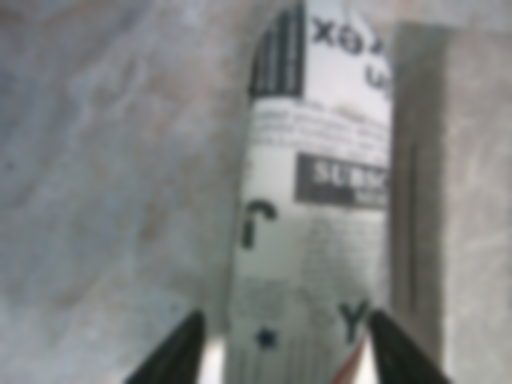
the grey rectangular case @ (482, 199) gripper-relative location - right: 84mm / up: 46mm / forward: 19mm
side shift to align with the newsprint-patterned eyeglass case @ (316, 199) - right: 11mm
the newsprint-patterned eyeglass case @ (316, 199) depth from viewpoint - 79mm
